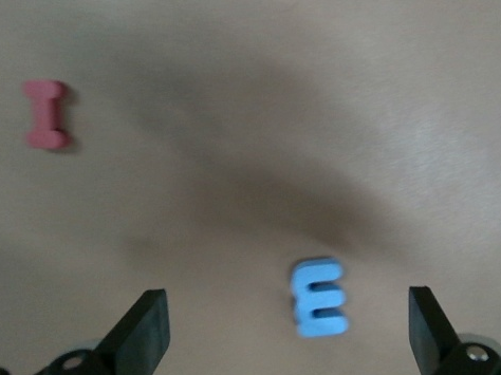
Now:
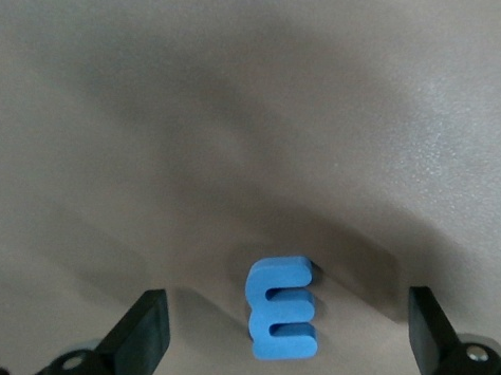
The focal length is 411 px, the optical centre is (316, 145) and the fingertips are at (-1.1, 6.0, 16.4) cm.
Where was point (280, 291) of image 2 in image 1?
[318, 285]
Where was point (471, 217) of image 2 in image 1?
[454, 223]
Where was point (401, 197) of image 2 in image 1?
[402, 211]
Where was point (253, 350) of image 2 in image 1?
[298, 330]
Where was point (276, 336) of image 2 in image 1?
[315, 318]
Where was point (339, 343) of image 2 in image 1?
[363, 323]
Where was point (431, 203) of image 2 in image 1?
[424, 214]
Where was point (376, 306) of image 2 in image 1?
[390, 294]
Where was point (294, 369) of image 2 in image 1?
[330, 342]
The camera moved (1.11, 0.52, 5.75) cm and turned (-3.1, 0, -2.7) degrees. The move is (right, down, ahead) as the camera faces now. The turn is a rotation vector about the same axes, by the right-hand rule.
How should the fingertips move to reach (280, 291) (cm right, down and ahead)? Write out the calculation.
Same point in image 1: (318, 285)
Lens distortion: small
With the camera's turn undone = (318, 285) rotated by (3.1, 0, 2.7) degrees = (312, 261)
Shift in x = 312 - 280 = 32 px
Pixels from centre = 312 - 316 = -4 px
Depth = (focal length * move right - pixels from centre * move ahead) / shift = (411 * 1.11 - (-4) * 5.75) / 32 = (456.21 - (-23)) / 32 = 479.21 / 32 = 15.0 cm
Right of the camera = (x - centre x) * depth / focal length = (280 - 316) * 15.0 / 411 = -1.3 cm
Down from the camera = (y - centre y) * depth / focal length = (291 - 145) * 15.0 / 411 = 5.3 cm
From the fingertips = (right, down, depth) - fingertips = (-1.3, 5.3, 15.0) - (-1.1, 6.0, 16.4) = (-0.2, -0.7, -1.4) cm
Between the fingers? yes
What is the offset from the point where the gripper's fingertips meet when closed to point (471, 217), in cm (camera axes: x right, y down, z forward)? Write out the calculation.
Same point in image 1: (454, 223)
Lens distortion: small
With the camera's turn undone = (454, 223) rotated by (3.1, 0, 2.7) degrees = (449, 207)
Shift in x = 449 - 471 = -22 px
Pixels from centre = 449 - 316 = 133 px
Depth = (focal length * move right - pixels from centre * move ahead) / shift = (411 * 1.11 - 133 * 5.75) / (-22) = (456.21 - 764.75) / (-22) = -308.54 / (-22) = 14.0 cm
Right of the camera = (x - centre x) * depth / focal length = (471 - 316) * 14.0 / 411 = 5.3 cm
Down from the camera = (y - centre y) * depth / focal length = (217 - 145) * 14.0 / 411 = 2.5 cm
From the fingertips = (right, down, depth) - fingertips = (5.3, 2.5, 14.0) - (-1.1, 6.0, 16.4) = (6.4, -3.5, -2.4) cm
Between the fingers? no
